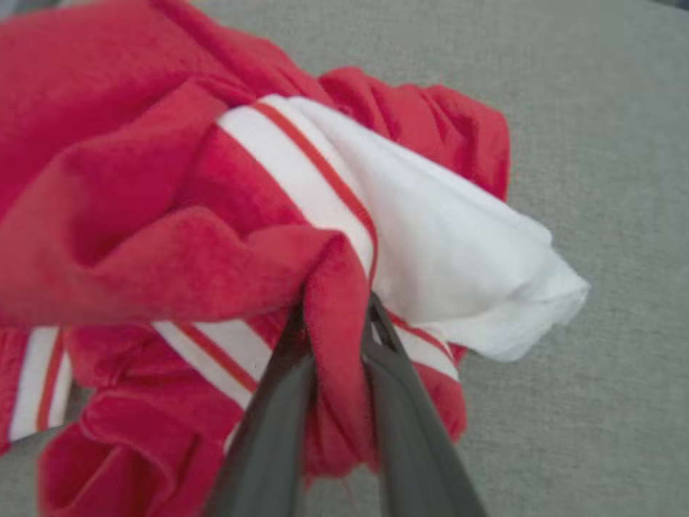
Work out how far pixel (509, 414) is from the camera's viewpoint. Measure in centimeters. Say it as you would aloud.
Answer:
Twelve centimetres.
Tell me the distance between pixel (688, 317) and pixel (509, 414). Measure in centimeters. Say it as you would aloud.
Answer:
Nine centimetres.
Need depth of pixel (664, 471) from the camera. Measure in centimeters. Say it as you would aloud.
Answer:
Twelve centimetres.
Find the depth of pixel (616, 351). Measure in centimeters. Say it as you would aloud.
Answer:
Thirteen centimetres.
